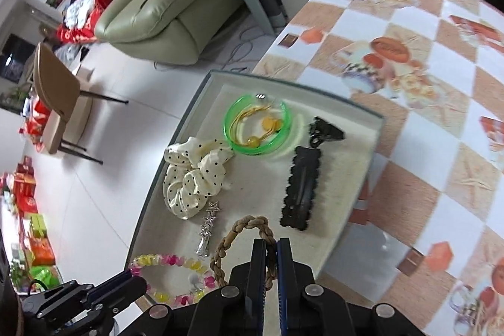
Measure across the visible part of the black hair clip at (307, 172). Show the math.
Real size ≈ 11.0 cm
Edge pixels: (285, 226), (328, 122)
Apparent size = √((328 - 285)² + (226 - 122)²) = 113 px
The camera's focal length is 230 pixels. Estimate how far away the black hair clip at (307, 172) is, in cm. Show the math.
Depth = focal length · real size / apparent size = 230 · 11.0 / 113 = 22.4 cm
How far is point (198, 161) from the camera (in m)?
0.23
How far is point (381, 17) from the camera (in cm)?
23.1
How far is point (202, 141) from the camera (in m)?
0.23
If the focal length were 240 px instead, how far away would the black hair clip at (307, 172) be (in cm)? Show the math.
Depth = focal length · real size / apparent size = 240 · 11.0 / 113 = 23.4 cm
